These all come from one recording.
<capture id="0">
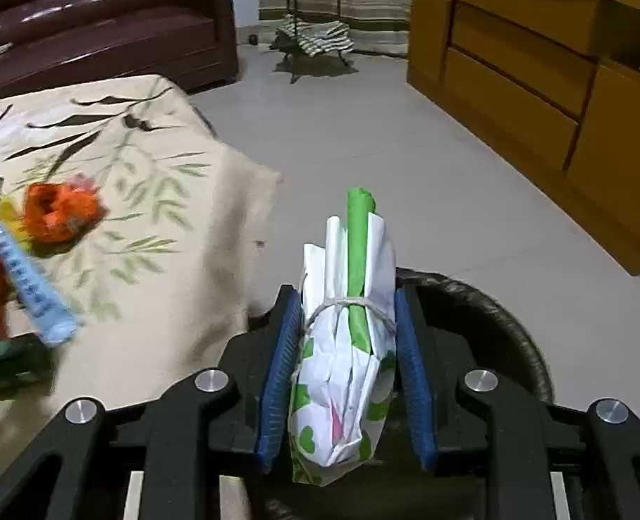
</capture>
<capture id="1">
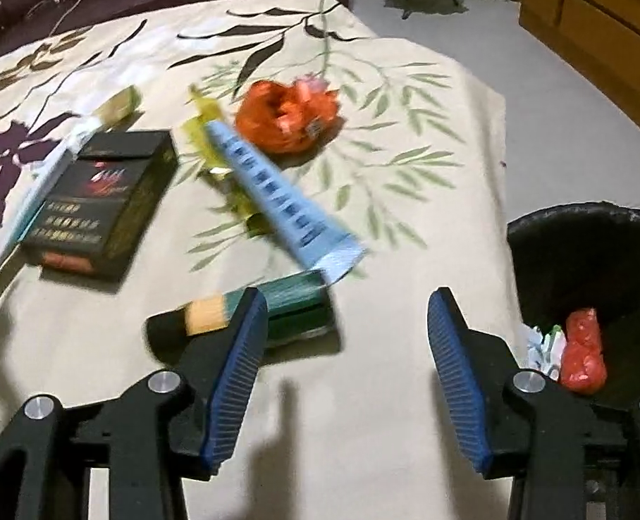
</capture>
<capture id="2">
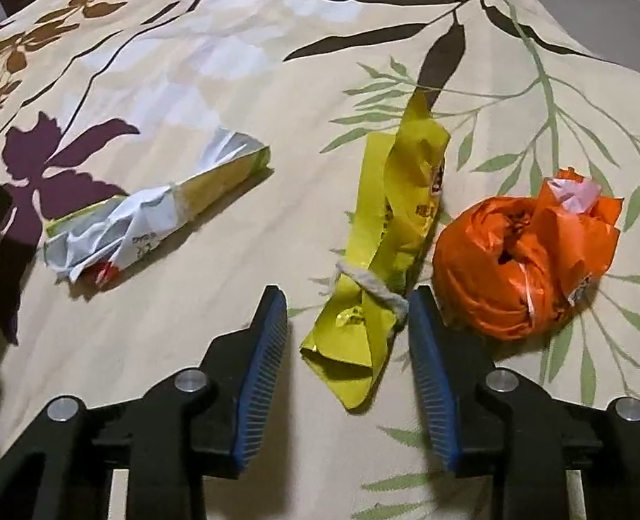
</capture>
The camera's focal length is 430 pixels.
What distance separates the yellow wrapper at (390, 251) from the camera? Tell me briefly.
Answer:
Close to 124 millimeters.
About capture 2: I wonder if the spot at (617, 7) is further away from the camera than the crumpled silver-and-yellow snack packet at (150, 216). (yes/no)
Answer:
Yes.
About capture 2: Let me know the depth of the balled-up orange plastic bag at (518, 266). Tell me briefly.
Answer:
Around 111 millimeters.
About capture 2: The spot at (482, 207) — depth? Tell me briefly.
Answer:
109 millimeters.
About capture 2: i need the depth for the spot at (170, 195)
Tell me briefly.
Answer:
Around 148 millimeters.
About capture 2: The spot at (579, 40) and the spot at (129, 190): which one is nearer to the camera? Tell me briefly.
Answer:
It looks like the spot at (129, 190) is nearer.
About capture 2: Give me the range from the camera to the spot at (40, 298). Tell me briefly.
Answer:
I'd say 153 millimeters.
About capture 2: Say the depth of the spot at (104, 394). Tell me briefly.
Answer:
Around 132 millimeters.
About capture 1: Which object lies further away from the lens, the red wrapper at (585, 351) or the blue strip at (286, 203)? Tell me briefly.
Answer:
the red wrapper
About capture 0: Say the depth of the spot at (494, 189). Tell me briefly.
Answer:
Roughly 1275 millimeters from the viewpoint.
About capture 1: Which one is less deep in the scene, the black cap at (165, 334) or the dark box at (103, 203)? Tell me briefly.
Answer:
It looks like the black cap is nearer.
